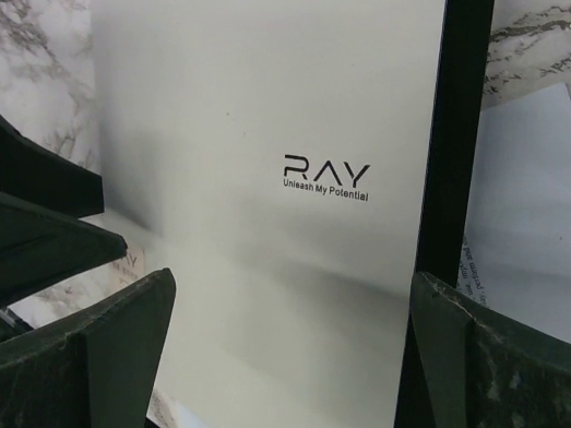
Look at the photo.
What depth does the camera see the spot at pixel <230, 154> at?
around 20.9 centimetres
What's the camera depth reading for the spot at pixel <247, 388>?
around 22.8 centimetres
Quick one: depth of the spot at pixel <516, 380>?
around 7.0 centimetres
